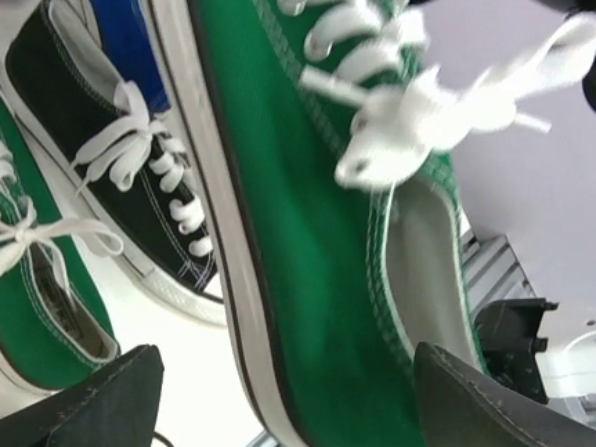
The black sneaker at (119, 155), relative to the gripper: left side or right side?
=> left
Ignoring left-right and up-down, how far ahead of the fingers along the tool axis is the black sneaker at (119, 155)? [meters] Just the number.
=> 0.198
